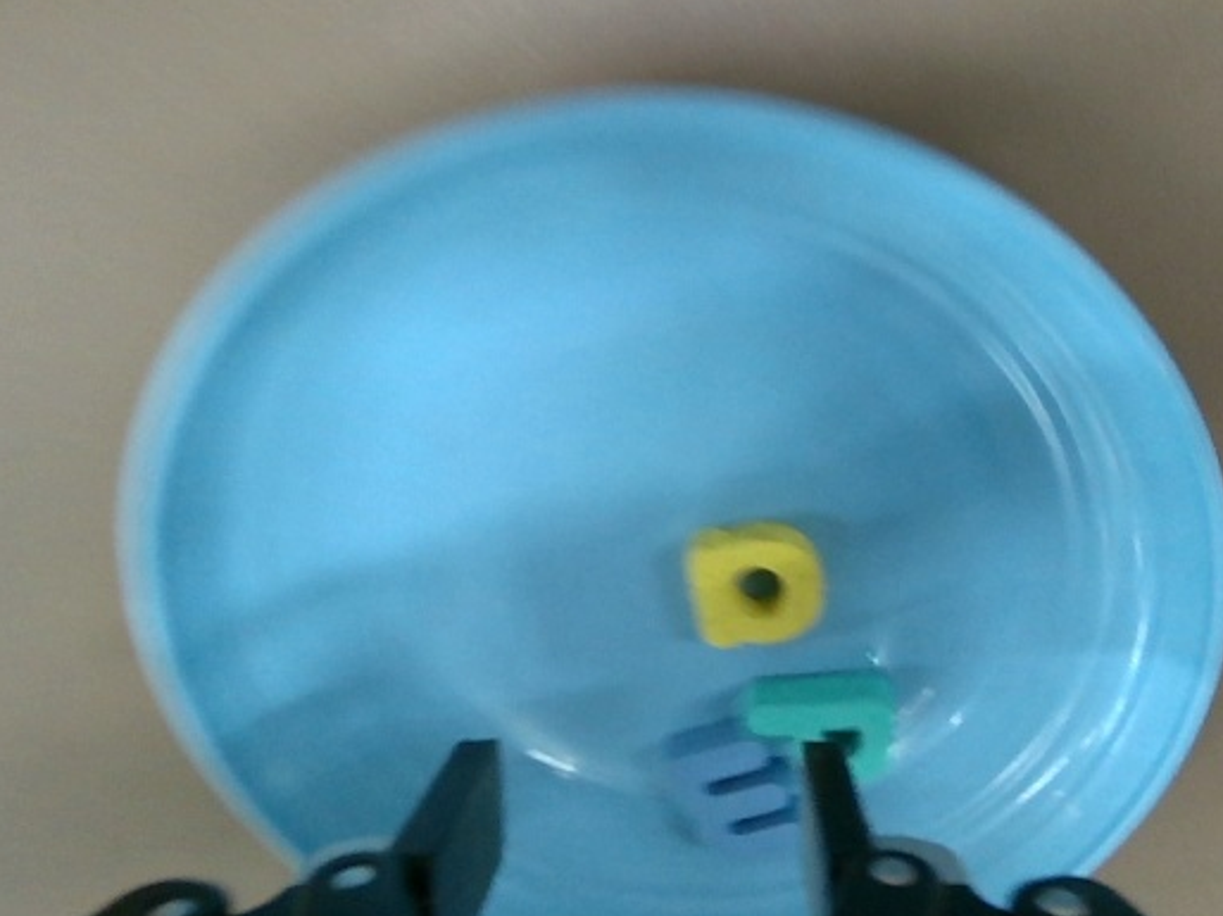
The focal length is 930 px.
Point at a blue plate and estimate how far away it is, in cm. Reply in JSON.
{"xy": [412, 405], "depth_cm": 16.8}
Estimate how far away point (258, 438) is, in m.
0.164
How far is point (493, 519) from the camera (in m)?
0.179
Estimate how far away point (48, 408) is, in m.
0.177
